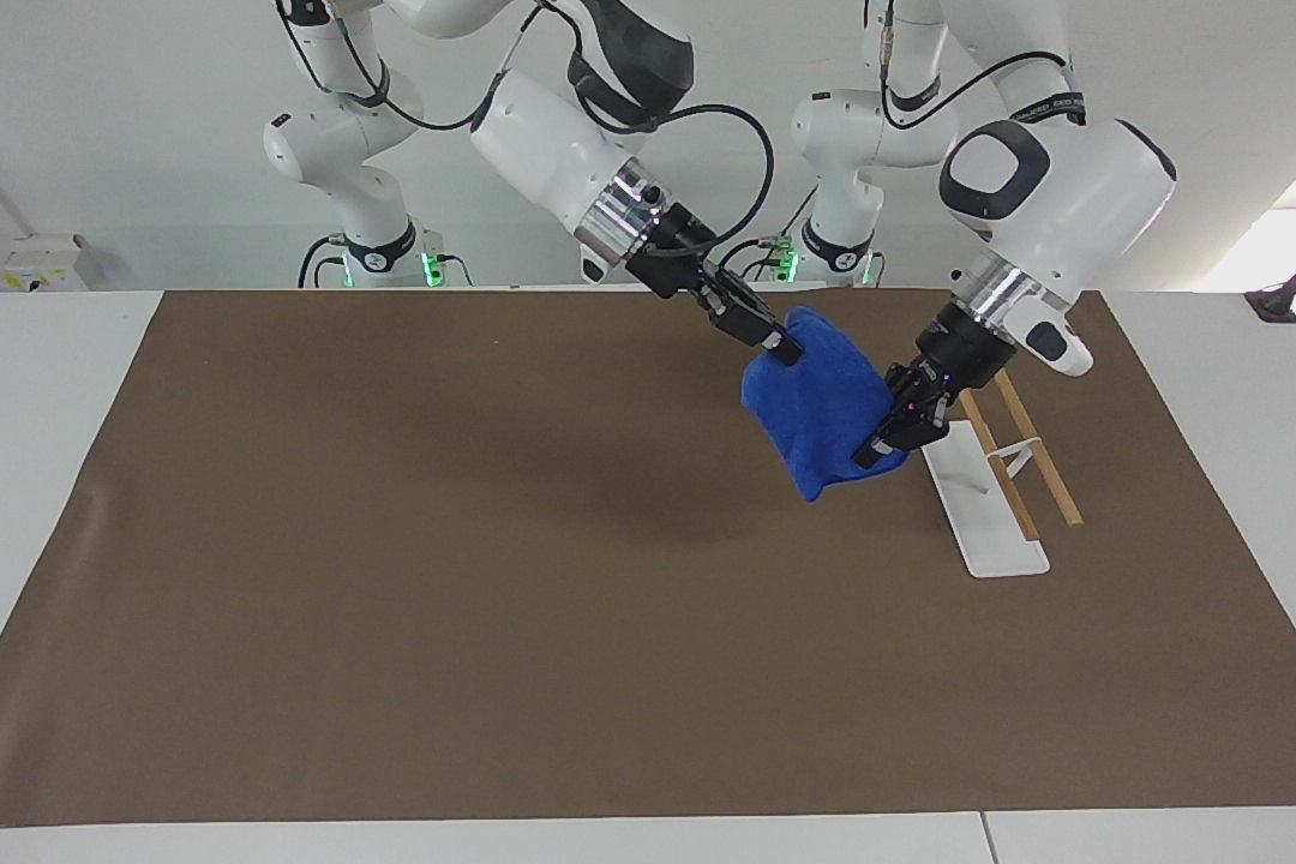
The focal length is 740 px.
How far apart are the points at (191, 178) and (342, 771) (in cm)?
152.5
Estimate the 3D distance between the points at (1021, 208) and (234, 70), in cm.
157.6
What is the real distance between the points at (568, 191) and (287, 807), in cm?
69.3
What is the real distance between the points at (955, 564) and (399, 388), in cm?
82.1
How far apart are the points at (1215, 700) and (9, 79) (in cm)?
232.8
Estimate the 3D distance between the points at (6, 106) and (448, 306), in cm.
119.4
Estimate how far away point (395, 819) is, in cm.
77.6
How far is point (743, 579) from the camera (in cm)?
94.4
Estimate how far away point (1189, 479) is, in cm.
105.3
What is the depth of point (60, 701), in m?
0.84
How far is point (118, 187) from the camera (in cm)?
175.3
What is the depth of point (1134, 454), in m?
1.07
